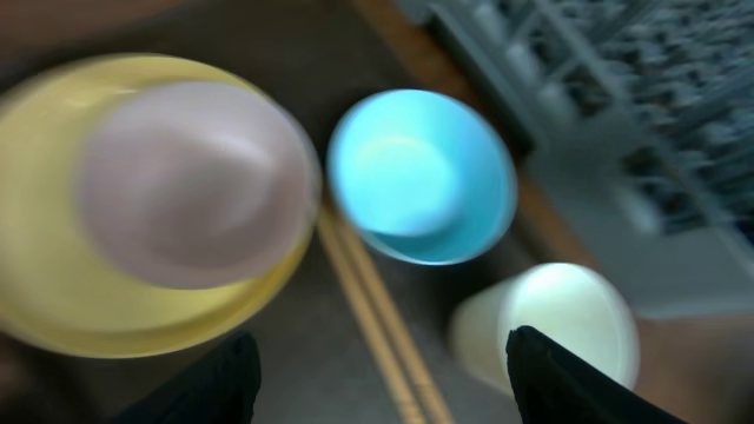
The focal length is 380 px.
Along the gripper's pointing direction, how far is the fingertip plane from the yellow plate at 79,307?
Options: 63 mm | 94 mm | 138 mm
94 mm

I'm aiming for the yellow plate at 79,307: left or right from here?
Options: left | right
left

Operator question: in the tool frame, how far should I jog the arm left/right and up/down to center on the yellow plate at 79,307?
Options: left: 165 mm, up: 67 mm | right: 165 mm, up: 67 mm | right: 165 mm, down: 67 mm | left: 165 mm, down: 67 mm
left: 165 mm, down: 67 mm

